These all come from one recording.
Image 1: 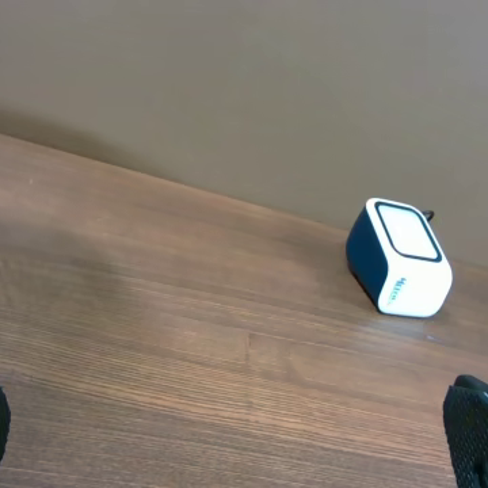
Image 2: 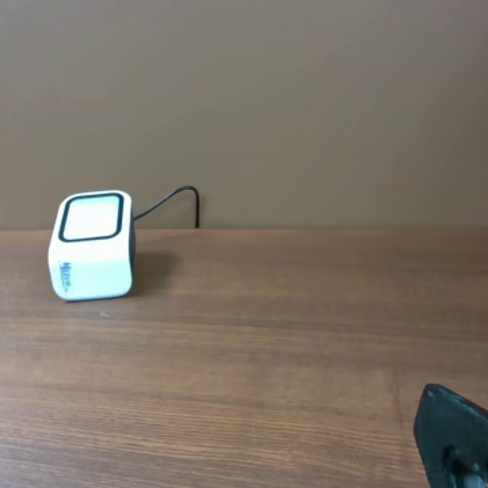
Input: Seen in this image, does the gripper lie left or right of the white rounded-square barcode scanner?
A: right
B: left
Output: A
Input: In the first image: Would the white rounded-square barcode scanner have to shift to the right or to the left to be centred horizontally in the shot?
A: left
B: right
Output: A
